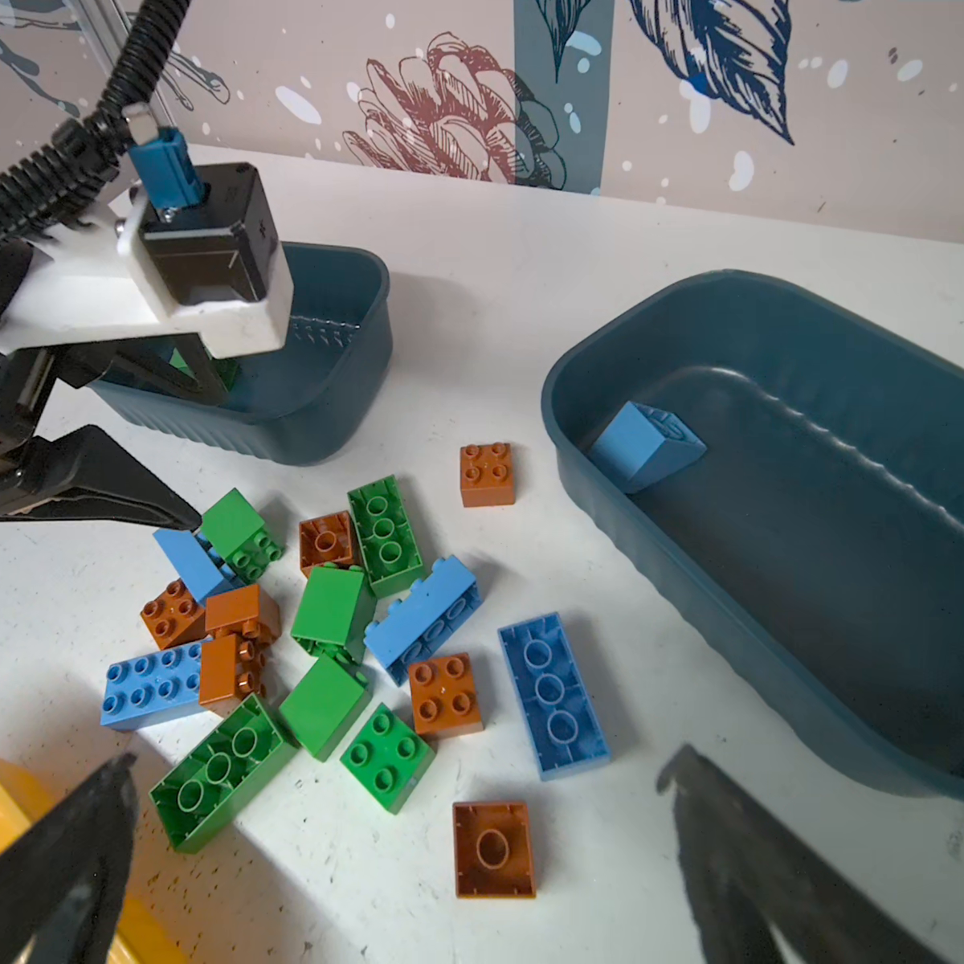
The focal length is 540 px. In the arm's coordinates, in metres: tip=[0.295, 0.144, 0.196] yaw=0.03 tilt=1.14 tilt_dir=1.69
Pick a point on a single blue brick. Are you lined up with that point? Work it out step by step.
Single blue brick: pixel (643, 443)
Spot straight below the gripper: (484, 863)
Error right in the image ≈ 0.107 m
Error up in the image ≈ 0.177 m
Image right, in the arm's axes = (cos(yaw), sin(yaw)) = (cos(0.03), sin(0.03)) = (1.000, 0.030)
Image up, in the arm's axes = (-sin(yaw), cos(yaw)) = (-0.030, 1.000)
Move = error right × image right + error up × image up = 0.107 × (1.000, 0.030) + 0.177 × (-0.030, 1.000) = (0.102, 0.180) m
Target = tip + move = (0.295, 0.144) + (0.102, 0.180) = (0.397, 0.324) m
Length of the move = √(0.102² + 0.180²) = 0.207 m
Lined up (within 0.02 m)? 0.207 ≥ 0.02, so no
